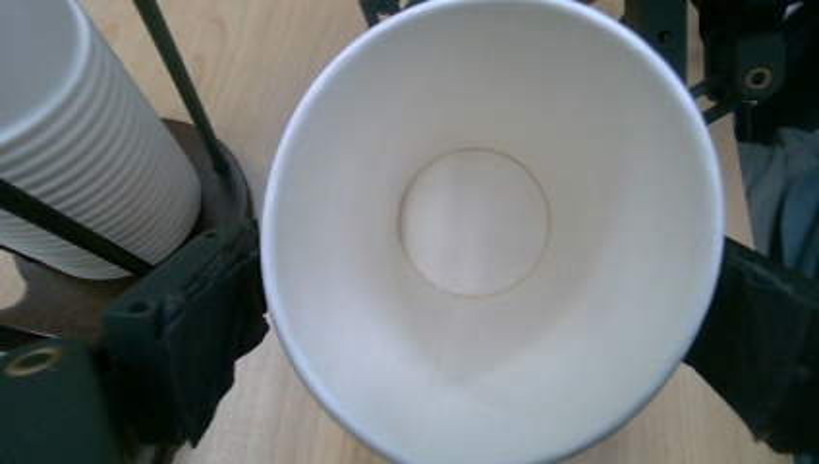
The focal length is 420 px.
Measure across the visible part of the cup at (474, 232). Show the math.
Physical size: about 6.8 cm
Opposite edges: (263, 232), (719, 232)
Size in pixels = 719 - 263 = 456 px
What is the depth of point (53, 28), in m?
0.113
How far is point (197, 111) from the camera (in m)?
0.174
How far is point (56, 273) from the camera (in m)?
0.187
